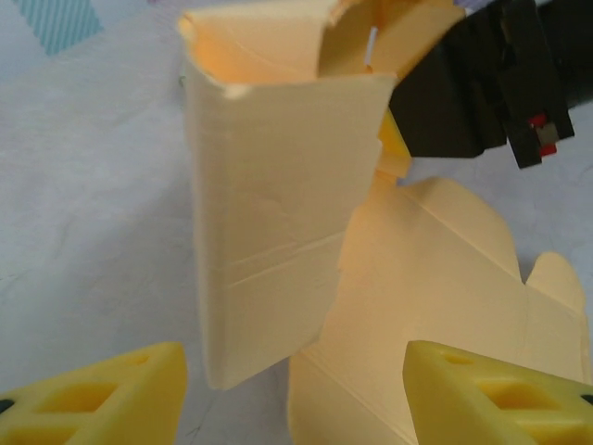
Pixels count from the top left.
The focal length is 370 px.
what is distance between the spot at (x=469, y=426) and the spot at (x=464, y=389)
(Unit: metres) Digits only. 0.006
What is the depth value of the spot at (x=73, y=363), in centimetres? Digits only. 23.0
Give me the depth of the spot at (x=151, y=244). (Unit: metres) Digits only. 0.282
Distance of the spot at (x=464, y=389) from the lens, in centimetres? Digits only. 6.5
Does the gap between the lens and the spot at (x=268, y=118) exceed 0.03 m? Yes
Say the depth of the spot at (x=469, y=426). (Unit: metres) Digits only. 0.062
